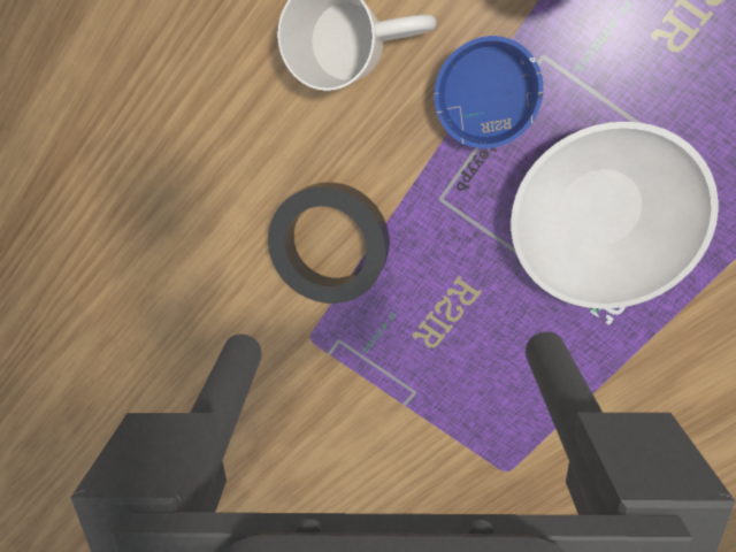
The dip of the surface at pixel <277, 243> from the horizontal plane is 0 degrees.
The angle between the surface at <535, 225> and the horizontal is 43 degrees.
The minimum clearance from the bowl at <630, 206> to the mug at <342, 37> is 4.8 inches.
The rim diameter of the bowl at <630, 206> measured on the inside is 5.3 inches.
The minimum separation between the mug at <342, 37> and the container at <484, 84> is 0.9 inches.
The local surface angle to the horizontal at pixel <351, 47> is 0 degrees.
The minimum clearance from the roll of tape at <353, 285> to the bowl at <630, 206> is 4.3 inches.
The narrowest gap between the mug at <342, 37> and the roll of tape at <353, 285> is 3.3 inches.
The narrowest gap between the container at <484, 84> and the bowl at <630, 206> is 0.9 inches.
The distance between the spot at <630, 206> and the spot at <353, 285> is 9.6 inches.
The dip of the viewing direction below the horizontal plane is 66 degrees.
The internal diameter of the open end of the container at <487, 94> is 2.9 inches.
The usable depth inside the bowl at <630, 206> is 1.6 inches.
